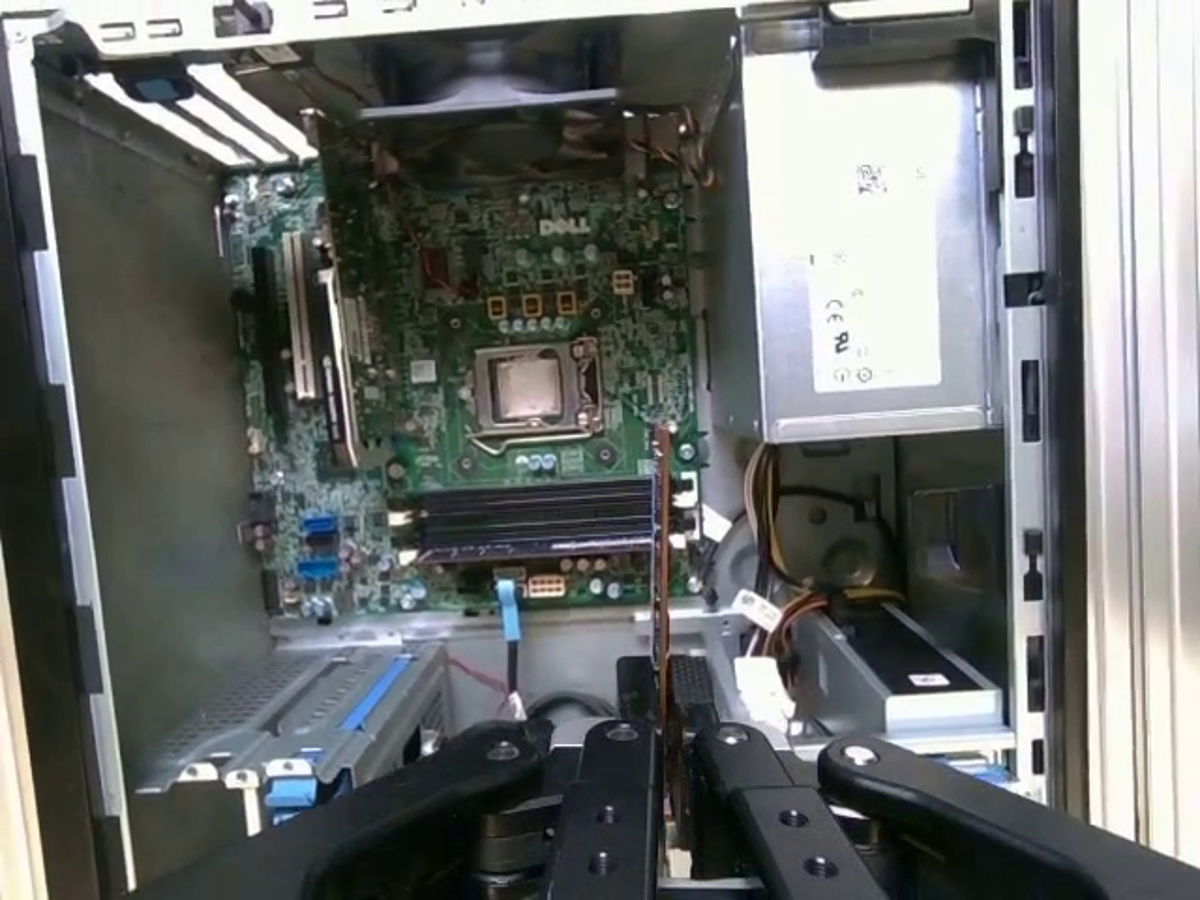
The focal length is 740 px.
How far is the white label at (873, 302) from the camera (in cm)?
24.6
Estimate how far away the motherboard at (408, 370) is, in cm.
40.1
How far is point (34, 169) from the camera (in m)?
0.24
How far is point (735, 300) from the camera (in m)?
0.29
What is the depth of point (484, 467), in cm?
40.2
